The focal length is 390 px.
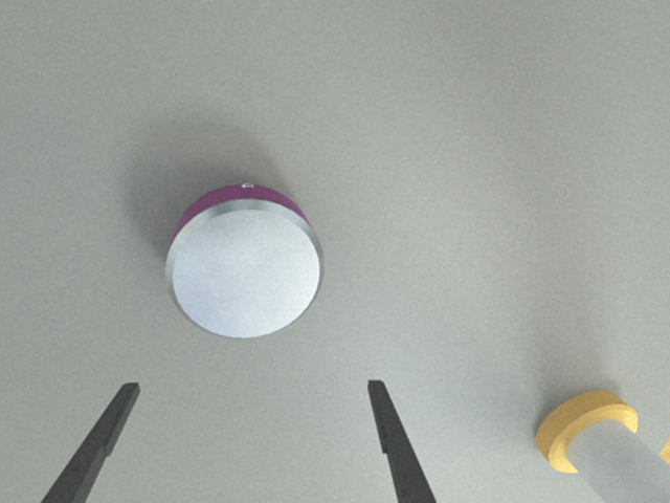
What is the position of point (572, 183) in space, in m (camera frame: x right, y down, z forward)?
(0.154, -0.045, 0.280)

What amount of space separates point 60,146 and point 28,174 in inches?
0.88

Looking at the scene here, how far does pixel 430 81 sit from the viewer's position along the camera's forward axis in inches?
8.74

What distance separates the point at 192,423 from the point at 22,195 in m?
0.192

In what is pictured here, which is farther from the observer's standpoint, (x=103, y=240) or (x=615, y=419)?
(x=615, y=419)

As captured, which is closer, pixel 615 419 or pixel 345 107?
pixel 345 107

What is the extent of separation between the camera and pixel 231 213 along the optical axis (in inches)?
7.33

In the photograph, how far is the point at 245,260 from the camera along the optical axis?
0.199m

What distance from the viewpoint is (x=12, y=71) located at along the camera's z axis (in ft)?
0.537

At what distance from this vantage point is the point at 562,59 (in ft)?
0.783

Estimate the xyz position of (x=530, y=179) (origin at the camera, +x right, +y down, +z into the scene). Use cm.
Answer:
(12.3, -4.6, 26.9)

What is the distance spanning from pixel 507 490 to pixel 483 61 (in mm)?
425

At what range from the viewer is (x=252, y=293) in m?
0.209

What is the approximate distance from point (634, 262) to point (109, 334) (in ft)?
1.261

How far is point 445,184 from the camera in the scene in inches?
9.97

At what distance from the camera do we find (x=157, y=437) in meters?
0.280
